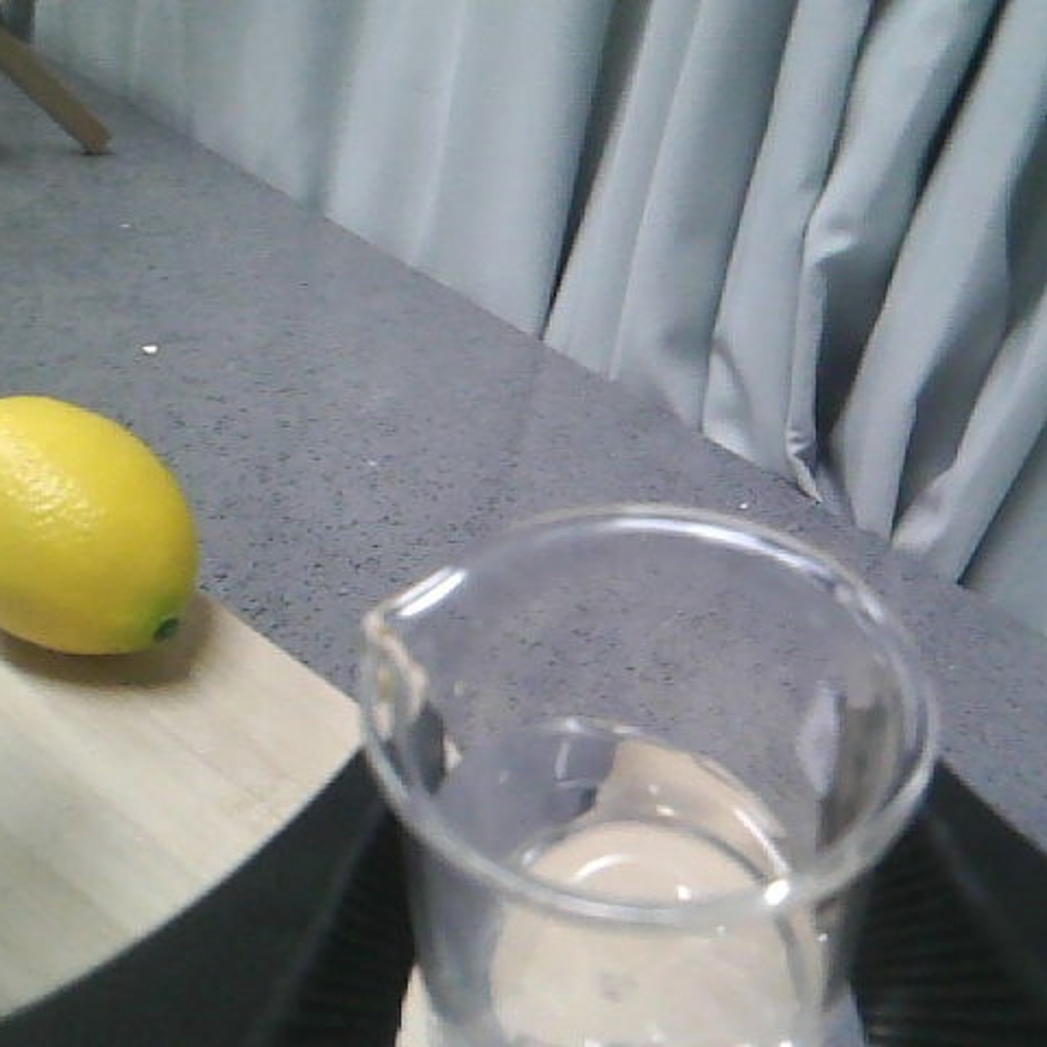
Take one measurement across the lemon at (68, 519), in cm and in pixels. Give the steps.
True span ≈ 7.0 cm
Edges: (68, 404), (68, 651)
Span in pixels = 651 - 404 = 247 px
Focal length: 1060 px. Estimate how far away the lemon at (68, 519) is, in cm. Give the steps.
Distance = focal length * true span / span in pixels = 1060 * 7.0 / 247 = 30.0 cm
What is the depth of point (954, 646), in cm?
51.5
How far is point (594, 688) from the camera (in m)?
0.12
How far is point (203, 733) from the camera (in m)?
0.31
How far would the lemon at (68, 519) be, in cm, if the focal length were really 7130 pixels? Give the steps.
Distance = focal length * true span / span in pixels = 7130 * 7.0 / 247 = 202.1 cm
